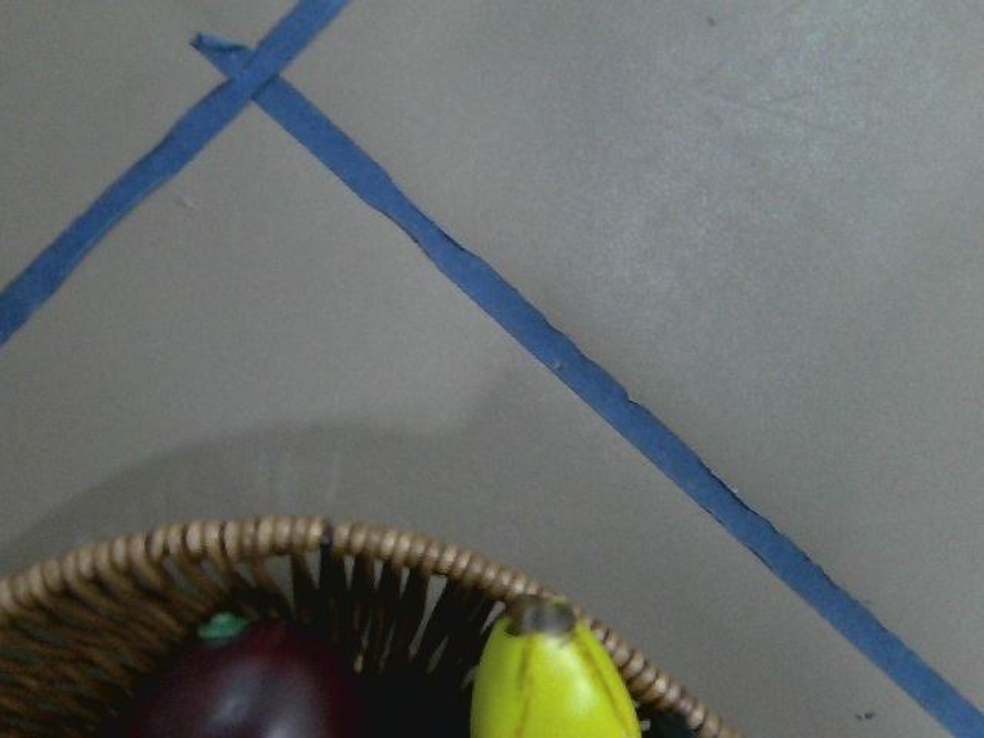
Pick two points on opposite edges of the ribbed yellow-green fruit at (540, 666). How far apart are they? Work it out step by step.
Real size ≈ 2.5 cm
Opposite edges: (478, 666), (614, 666)
Size in pixels = 614 - 478 = 136 px
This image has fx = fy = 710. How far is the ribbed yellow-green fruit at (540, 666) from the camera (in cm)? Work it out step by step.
Distance = focal length * real size / size in pixels = 710 * 2.5 / 136 = 13.1 cm
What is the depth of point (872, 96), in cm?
20.8
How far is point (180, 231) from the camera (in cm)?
18.7
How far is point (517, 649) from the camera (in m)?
0.130
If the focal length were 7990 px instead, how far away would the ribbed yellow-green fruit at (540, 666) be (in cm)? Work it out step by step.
Distance = focal length * real size / size in pixels = 7990 * 2.5 / 136 = 146.9 cm
